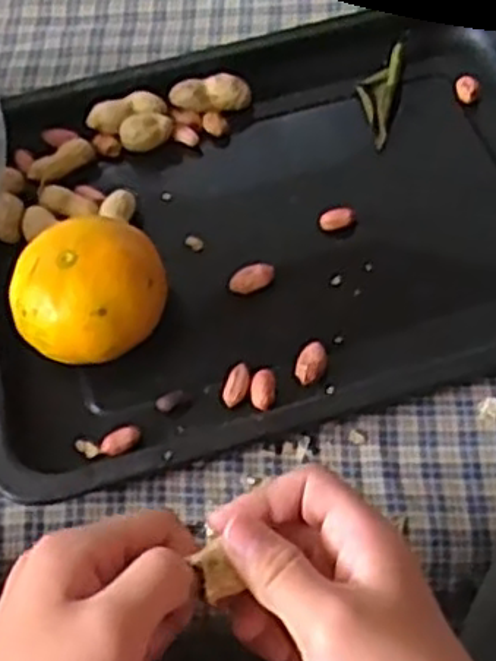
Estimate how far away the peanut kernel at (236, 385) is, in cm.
39.6
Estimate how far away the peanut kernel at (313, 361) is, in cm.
40.2
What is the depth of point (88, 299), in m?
0.374
